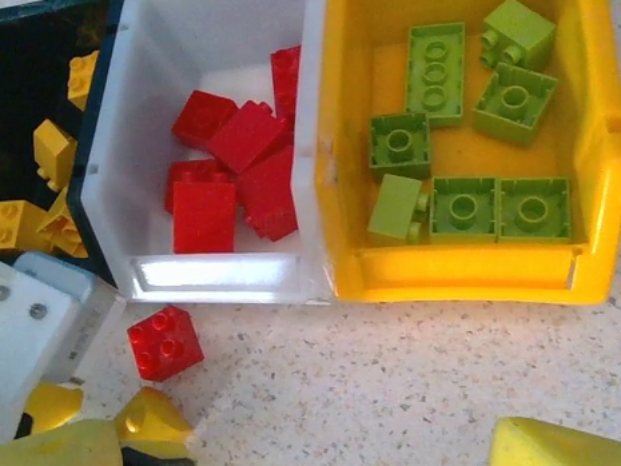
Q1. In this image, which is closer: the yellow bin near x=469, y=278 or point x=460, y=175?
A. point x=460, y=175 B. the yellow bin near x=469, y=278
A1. B. the yellow bin near x=469, y=278

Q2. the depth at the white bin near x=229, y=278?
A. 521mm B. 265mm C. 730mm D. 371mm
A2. B. 265mm

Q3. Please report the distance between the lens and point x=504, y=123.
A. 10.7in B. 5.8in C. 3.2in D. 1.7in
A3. A. 10.7in

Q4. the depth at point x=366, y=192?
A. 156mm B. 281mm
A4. B. 281mm

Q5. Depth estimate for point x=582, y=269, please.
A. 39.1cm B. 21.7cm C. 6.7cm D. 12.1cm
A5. B. 21.7cm

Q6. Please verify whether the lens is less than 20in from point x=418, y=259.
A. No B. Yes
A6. B. Yes

